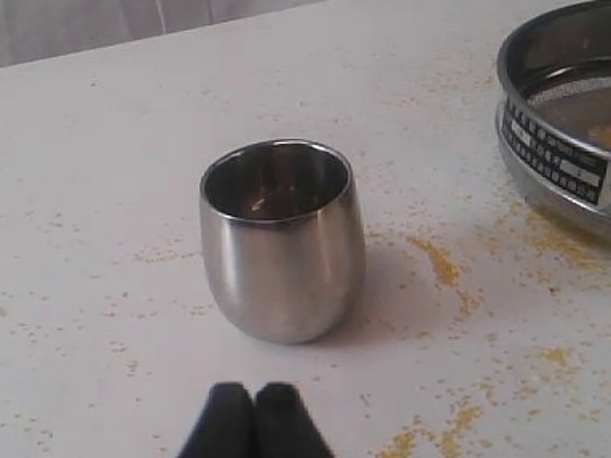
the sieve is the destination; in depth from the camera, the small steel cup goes farther
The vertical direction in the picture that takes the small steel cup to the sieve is up.
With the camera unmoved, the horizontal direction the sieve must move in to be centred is left.
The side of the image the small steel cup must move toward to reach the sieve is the right.
